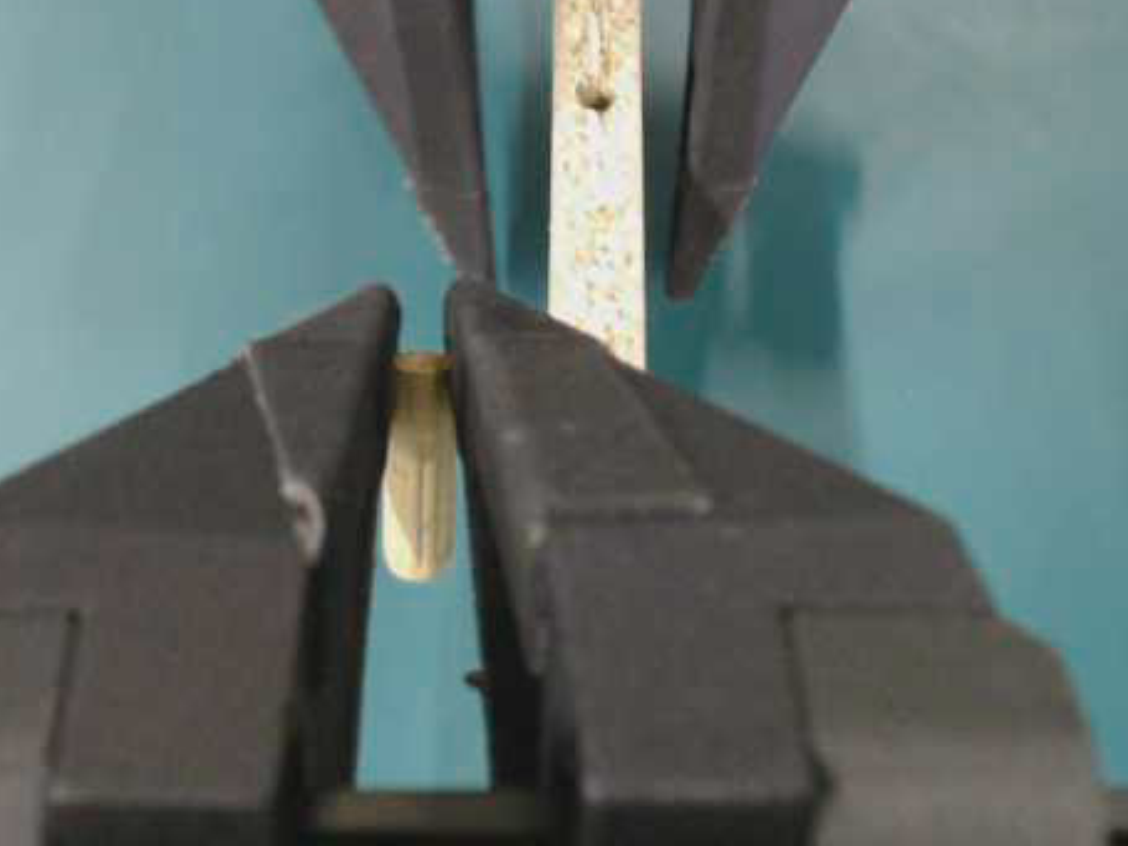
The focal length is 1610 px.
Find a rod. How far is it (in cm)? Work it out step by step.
Position in the image: (417, 502)
Endpoints: (417, 353), (417, 581)
Size in the image = 581 - 353 = 228 px
True size ≈ 2.1 cm
Distance from the camera = focal length * true size / size in the image = 1610 * 2.1 / 228 = 14.8 cm
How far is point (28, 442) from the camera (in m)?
0.311
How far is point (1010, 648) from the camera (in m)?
0.078
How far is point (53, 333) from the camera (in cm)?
32.2
